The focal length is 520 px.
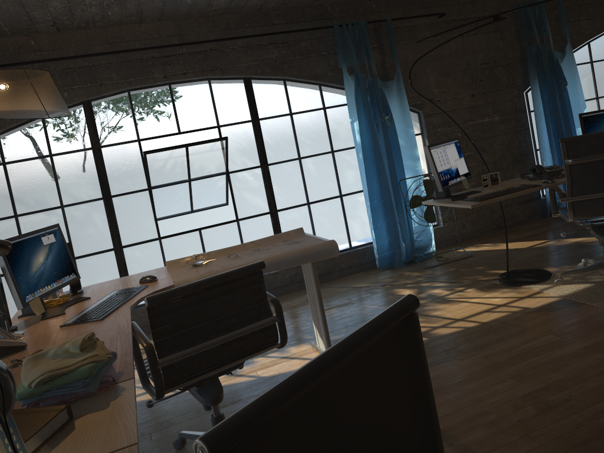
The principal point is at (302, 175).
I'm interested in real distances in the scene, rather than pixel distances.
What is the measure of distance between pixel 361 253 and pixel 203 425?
2.61 m

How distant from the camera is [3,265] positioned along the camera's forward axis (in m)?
2.24

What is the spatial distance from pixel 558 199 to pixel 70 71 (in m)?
4.90

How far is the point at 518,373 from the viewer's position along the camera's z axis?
2.52m

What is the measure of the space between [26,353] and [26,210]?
740 inches

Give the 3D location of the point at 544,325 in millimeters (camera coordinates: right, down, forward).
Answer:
(1393, 861, 2989)

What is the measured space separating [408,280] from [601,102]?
6350 mm

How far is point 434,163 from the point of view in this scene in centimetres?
336

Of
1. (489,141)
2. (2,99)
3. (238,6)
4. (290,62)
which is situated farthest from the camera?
(489,141)

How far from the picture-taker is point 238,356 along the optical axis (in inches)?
80.8

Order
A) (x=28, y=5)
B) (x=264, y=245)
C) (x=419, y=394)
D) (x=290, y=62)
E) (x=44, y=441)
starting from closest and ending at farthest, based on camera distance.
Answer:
1. (x=419, y=394)
2. (x=44, y=441)
3. (x=264, y=245)
4. (x=28, y=5)
5. (x=290, y=62)

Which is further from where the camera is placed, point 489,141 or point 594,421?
point 489,141

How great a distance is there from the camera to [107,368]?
4.78 feet

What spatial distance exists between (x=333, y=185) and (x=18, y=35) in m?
12.1

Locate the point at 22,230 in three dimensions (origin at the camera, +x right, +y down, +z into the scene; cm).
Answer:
(-961, 189, 1788)

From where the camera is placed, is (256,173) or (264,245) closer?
(264,245)

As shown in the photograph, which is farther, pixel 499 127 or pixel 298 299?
pixel 499 127

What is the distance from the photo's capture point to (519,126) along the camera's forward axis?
5.54 m

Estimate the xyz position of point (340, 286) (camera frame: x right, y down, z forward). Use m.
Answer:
(0.34, 0.97, 4.55)

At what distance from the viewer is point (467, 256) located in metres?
4.69

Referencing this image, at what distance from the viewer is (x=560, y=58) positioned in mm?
5543

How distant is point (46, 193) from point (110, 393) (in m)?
19.2

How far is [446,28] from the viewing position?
17.2ft
